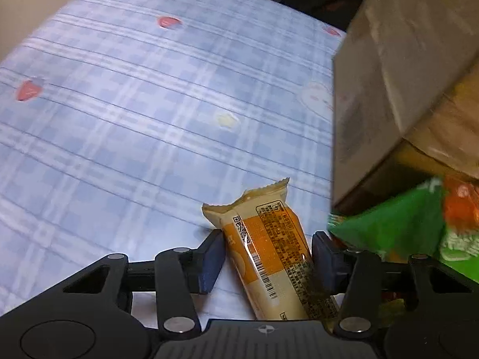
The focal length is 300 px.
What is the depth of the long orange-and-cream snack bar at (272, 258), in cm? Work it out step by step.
True size ~ 3.7 cm
Edge pixels: (237, 272), (307, 246)
Size in the image = sqrt((307 - 237)**2 + (272 - 246)**2) = 75 px
Depth = focal length * true size / size in the image = 300 * 3.7 / 75 = 14.8 cm
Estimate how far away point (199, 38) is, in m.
0.298
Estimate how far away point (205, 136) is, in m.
0.227
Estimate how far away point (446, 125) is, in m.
0.134
